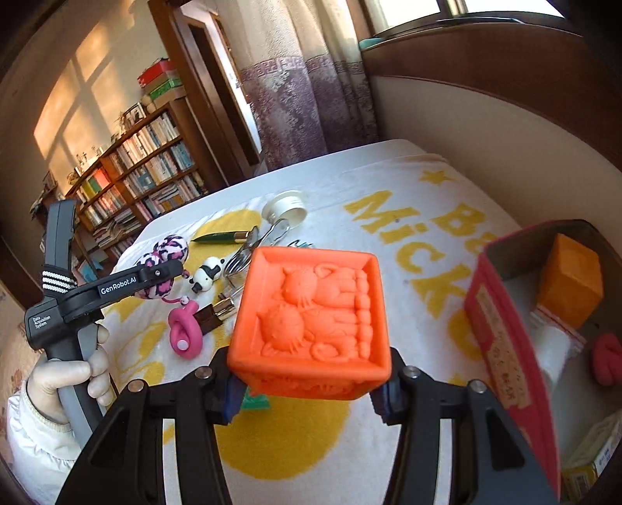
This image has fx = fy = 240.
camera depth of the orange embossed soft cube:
8.1 cm
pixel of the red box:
(502, 342)
